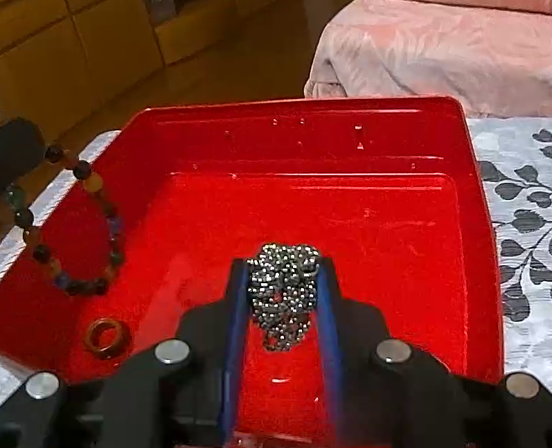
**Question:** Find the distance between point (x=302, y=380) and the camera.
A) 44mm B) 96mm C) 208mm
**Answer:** C

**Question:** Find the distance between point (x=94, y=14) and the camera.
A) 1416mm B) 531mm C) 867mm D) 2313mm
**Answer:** A

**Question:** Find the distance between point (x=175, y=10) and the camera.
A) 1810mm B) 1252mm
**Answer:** A

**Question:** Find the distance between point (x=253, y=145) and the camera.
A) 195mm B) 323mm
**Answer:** B

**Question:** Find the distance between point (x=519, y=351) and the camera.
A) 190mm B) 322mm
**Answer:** A

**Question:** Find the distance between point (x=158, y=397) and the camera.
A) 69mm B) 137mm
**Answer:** A

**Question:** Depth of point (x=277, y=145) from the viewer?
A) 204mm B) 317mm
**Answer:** B

